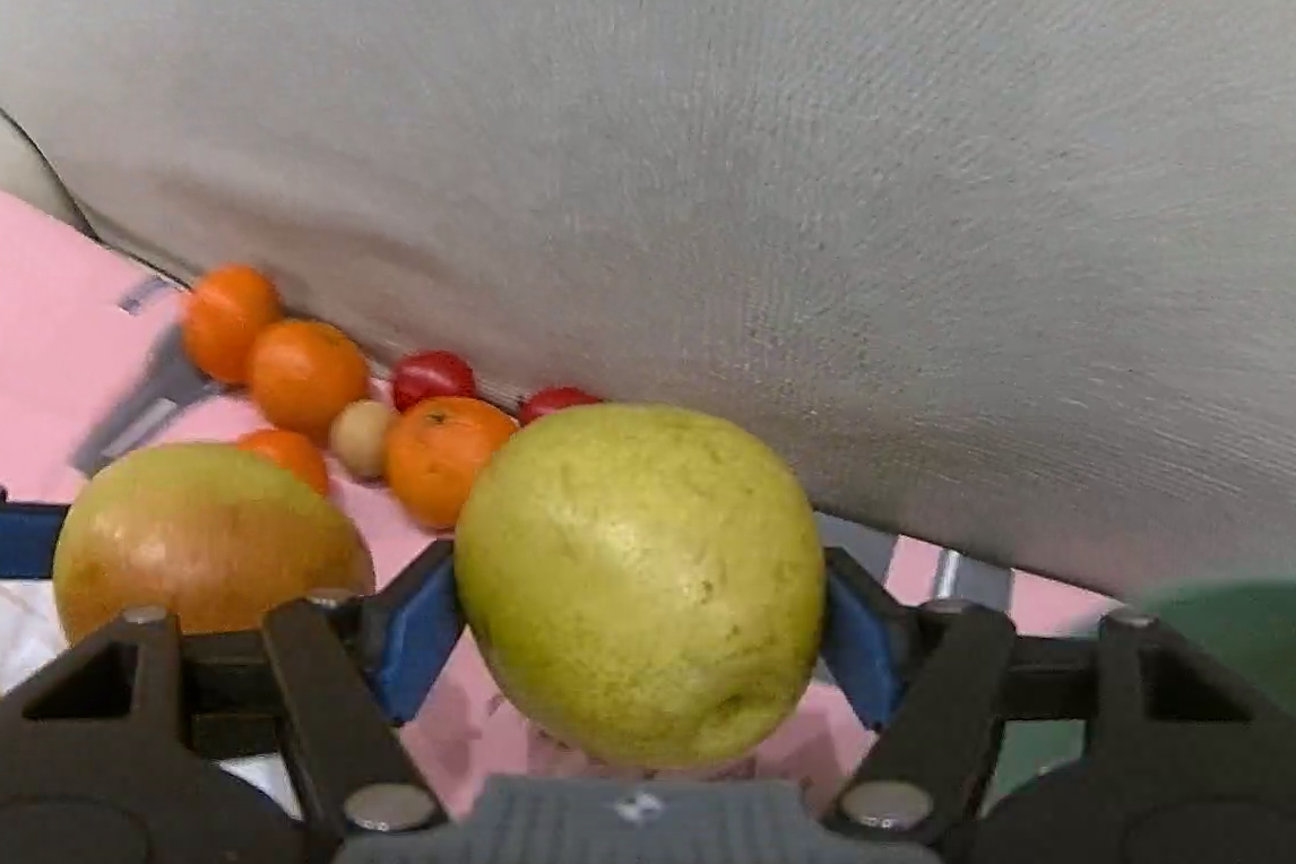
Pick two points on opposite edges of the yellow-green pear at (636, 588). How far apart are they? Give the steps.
True span ≈ 5.3 cm
Endpoints: (457, 588), (826, 588)
Span in pixels = 826 − 457 = 369 px
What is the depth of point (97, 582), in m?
0.133
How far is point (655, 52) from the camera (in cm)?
18.0
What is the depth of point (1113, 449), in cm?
18.2
